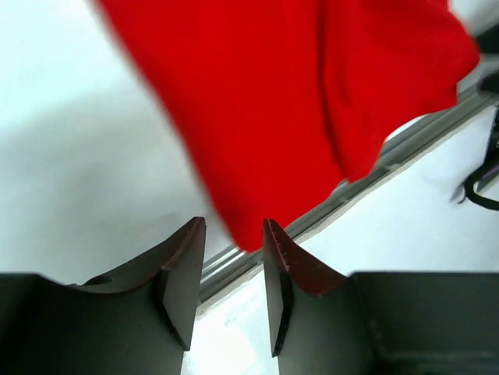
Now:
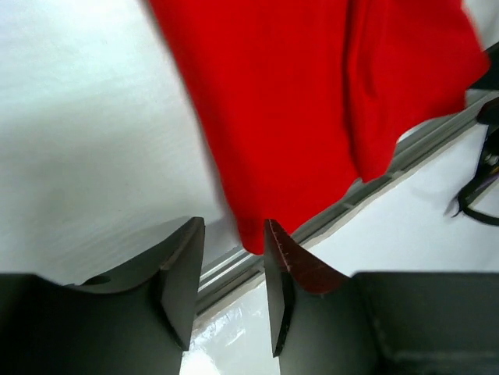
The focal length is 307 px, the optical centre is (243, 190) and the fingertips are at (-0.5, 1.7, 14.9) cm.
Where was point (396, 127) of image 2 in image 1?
[380, 130]
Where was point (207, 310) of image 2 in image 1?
[209, 298]
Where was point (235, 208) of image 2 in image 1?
[224, 211]
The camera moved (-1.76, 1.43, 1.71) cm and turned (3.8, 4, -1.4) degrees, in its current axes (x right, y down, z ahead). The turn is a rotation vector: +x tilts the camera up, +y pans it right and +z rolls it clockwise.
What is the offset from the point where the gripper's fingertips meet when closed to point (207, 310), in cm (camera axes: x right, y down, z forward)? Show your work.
Same point in image 1: (209, 298)
Lens distortion: small
Corrected for the turn = (209, 298) rotated by (-3.8, -4, 1.4) degrees = (183, 322)
Shift in x = 183 - 207 = -24 px
Pixels from centre = 183 - 243 = -60 px
Depth = (focal length · move right - pixels from centre · move ahead) / shift = (307 · (-1.76) - (-60) · 1.71) / (-24) = (-540.32 - (-102.6)) / (-24) = -437.72 / (-24) = 18.2 cm
Right of the camera = (x - centre x) · depth / focal length = (207 - 243) · 18.2 / 307 = -2.1 cm
Down from the camera = (y - centre y) · depth / focal length = (310 - 190) · 18.2 / 307 = 7.1 cm
From the fingertips = (right, down, depth) - fingertips = (-2.1, 7.1, 18.2) - (-0.5, 1.7, 14.9) = (-1.6, 5.4, 3.3) cm
Would closing now pinch that exact spot? no
